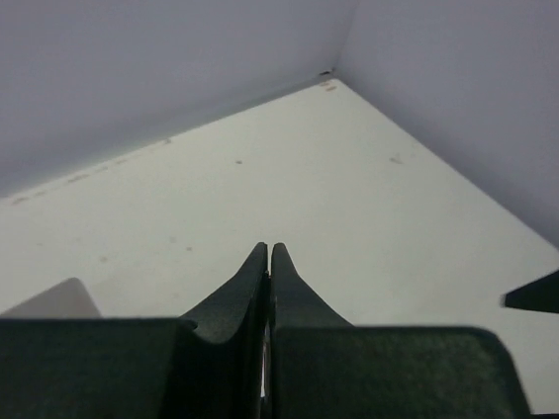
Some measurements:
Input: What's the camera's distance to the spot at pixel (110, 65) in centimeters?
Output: 53.8 cm
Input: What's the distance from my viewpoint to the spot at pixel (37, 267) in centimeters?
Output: 47.9 cm
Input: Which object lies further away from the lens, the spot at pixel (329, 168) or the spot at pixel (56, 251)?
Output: the spot at pixel (329, 168)
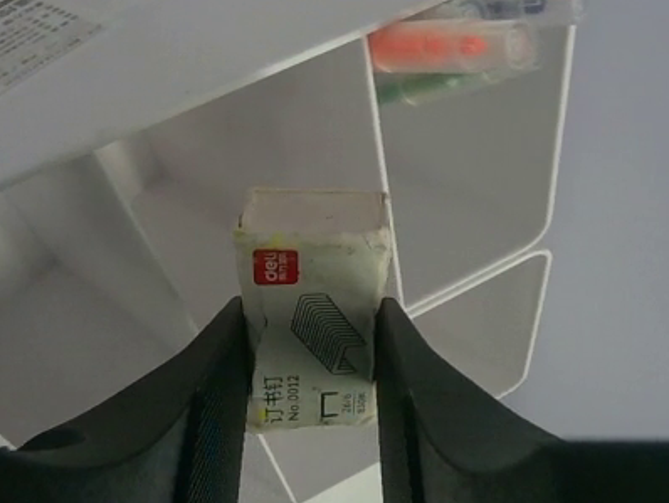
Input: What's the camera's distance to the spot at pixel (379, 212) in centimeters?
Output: 12.9 cm
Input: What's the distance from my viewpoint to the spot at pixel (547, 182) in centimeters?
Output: 18.6 cm
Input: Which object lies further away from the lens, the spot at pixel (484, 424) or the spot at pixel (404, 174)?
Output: the spot at pixel (404, 174)
